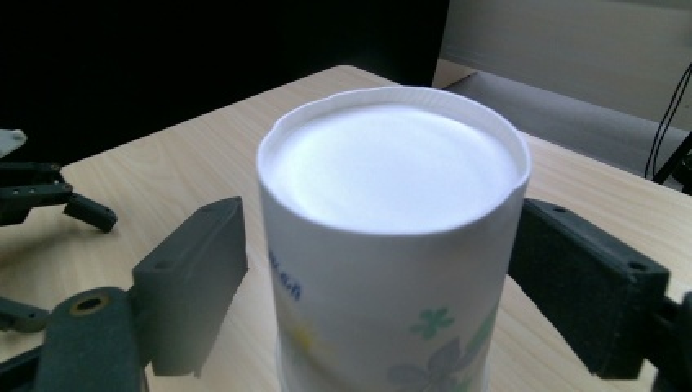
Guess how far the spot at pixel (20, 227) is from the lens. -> 0.337 m
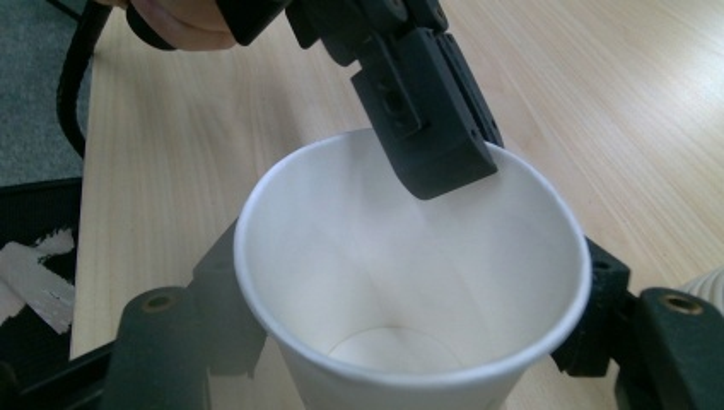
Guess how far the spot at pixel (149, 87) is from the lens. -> 0.224 m
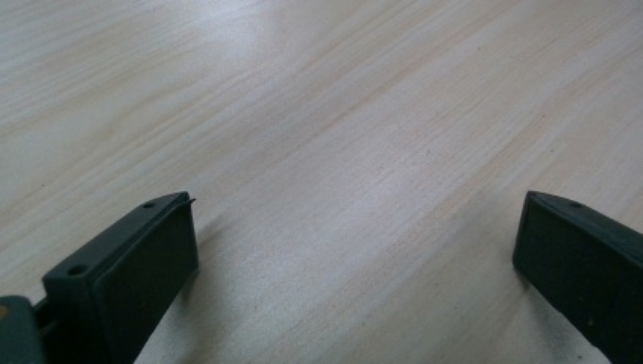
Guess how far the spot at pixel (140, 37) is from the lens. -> 0.144 m
